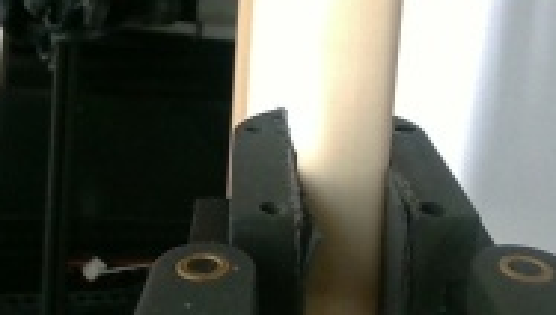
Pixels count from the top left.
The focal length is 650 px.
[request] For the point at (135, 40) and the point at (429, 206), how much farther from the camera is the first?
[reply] ~138.7 cm.
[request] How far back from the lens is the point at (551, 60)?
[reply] ~18.4 cm.
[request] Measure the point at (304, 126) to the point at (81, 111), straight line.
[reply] ~136.5 cm.
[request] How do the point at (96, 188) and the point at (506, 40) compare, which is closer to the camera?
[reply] The point at (506, 40).
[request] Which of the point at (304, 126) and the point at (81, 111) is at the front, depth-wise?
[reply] The point at (304, 126).
